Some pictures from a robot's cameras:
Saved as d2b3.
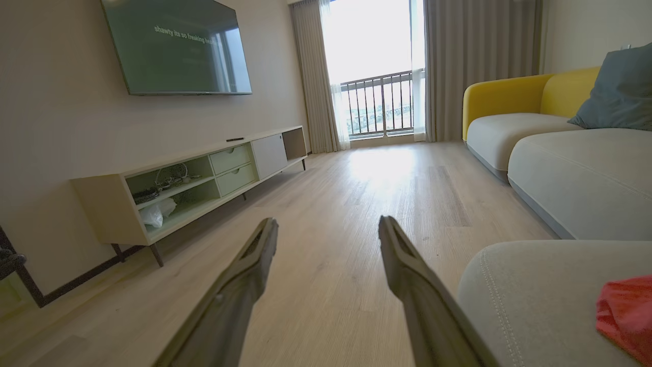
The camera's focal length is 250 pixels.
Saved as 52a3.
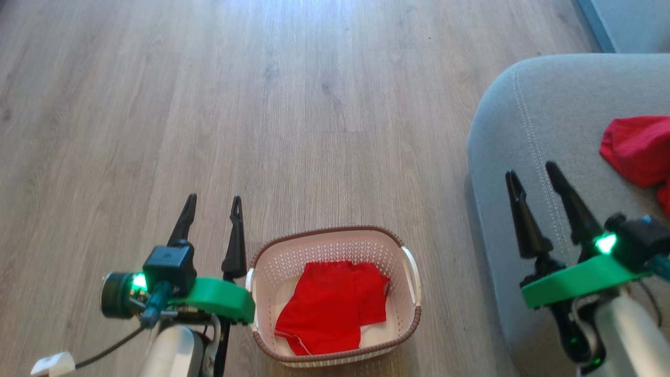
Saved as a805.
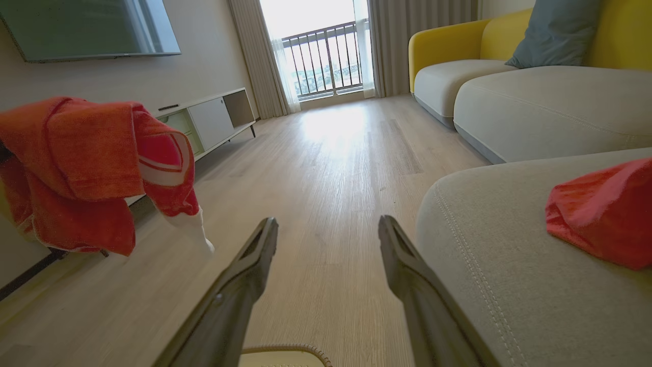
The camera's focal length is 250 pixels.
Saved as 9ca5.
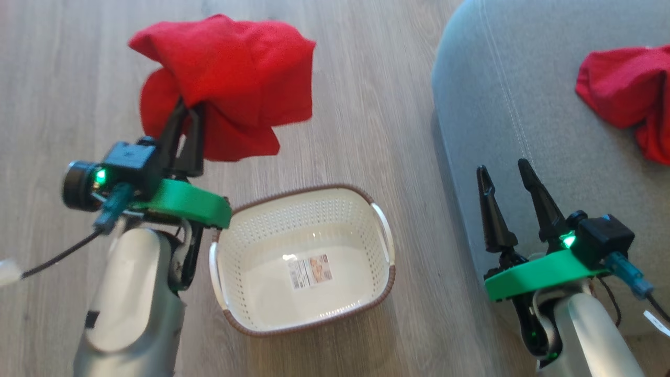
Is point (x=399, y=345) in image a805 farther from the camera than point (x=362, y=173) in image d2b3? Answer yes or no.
No

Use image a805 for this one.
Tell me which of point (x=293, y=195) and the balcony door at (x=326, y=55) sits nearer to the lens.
Point (x=293, y=195)

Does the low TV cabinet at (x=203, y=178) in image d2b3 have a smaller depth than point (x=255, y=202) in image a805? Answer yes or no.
No

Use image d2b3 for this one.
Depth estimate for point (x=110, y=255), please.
4.4 feet

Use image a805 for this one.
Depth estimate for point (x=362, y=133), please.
6.8 feet

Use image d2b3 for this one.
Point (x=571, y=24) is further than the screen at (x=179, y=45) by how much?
1.7 feet

